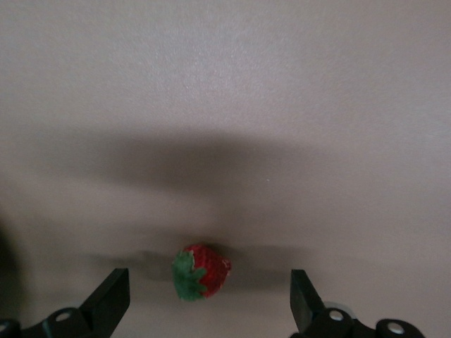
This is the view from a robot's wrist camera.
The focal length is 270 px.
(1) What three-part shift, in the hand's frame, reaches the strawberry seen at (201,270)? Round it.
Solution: Left 0.00m; up 0.01m; back 0.01m.
